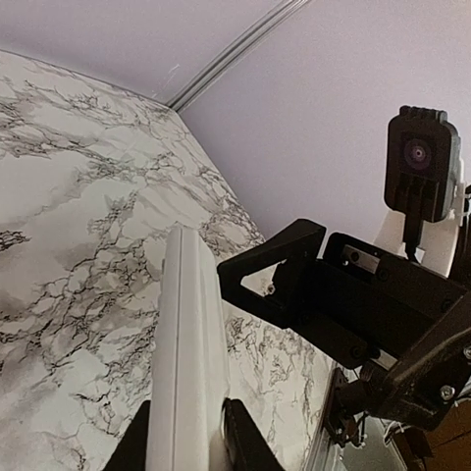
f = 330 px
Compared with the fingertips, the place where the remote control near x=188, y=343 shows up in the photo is higher.
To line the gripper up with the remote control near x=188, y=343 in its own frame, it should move 0.001 meters left and 0.025 meters up.
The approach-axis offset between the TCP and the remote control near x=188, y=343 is 0.005 meters.
